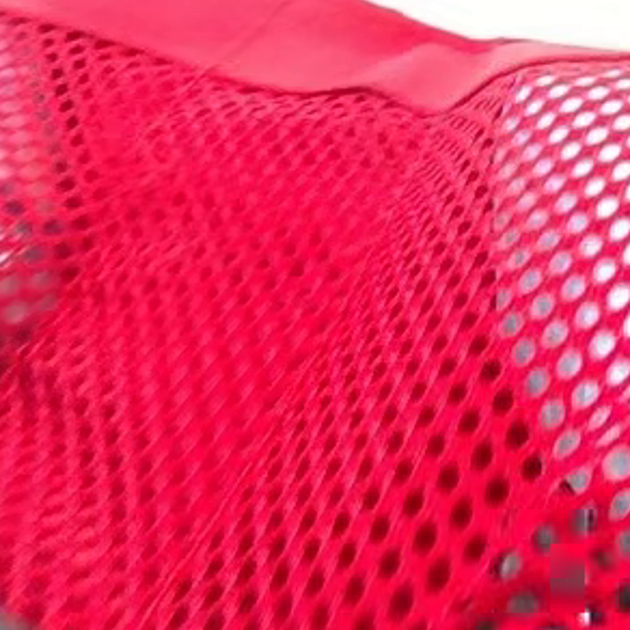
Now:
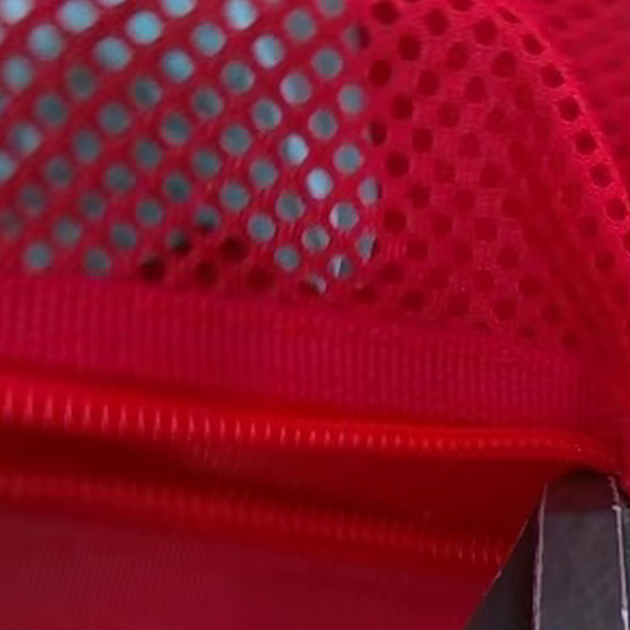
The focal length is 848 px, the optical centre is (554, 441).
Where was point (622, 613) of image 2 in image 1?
out of view
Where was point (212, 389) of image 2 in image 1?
out of view
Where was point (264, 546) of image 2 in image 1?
out of view
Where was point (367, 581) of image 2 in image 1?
out of view
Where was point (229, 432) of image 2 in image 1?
out of view
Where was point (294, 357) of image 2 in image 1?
out of view
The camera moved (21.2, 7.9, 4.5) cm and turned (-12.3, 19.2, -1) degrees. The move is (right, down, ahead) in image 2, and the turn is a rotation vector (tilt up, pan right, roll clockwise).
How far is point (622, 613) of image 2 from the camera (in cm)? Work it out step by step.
In image 1: out of view, so can't triangulate
Depth by eye ≈ 6.6 cm
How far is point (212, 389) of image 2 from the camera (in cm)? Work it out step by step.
In image 1: out of view, so can't triangulate
Depth by eye ≈ 9.0 cm
